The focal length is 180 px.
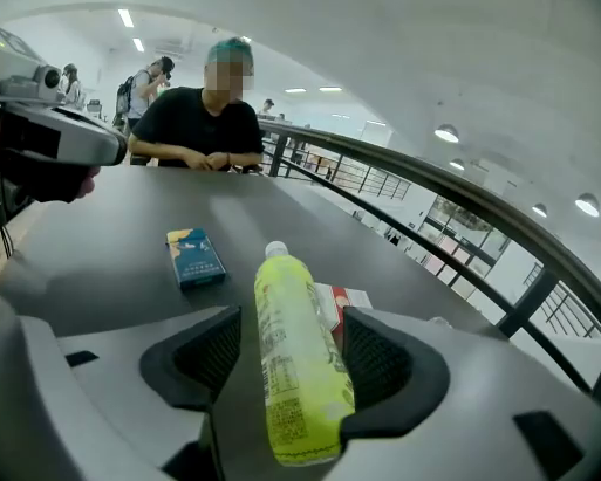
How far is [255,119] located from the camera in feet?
2.501

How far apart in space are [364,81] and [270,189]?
3.707 meters

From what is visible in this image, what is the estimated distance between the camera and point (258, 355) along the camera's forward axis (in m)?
0.155

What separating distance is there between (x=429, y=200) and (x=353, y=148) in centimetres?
747.8

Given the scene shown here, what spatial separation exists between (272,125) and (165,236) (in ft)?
3.896

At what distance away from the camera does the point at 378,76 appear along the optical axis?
2481mm

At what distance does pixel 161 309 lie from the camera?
0.488 ft

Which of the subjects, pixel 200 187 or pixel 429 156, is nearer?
pixel 200 187

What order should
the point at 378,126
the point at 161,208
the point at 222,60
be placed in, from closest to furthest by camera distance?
the point at 161,208 → the point at 222,60 → the point at 378,126

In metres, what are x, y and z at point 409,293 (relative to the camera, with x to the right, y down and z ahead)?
(0.220, 0.110, 0.330)

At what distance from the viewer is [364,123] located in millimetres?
4581

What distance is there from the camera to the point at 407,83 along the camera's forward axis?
8.854ft

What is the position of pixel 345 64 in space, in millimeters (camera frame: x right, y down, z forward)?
(831, -2962, 2156)

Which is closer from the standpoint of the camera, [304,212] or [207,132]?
[304,212]

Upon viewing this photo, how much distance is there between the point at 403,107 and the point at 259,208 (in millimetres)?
5022

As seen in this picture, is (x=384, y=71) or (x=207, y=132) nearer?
(x=207, y=132)

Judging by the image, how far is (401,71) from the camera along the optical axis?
7.964 feet

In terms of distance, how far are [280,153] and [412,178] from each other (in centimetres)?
86.4

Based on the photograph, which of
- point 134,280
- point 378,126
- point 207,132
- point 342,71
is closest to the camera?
point 134,280

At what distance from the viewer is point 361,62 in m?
2.161

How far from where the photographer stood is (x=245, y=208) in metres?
0.401

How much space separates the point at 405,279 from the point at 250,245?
0.341m

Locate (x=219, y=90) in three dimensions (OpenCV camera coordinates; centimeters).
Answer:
(-30.2, -56.5, 49.2)
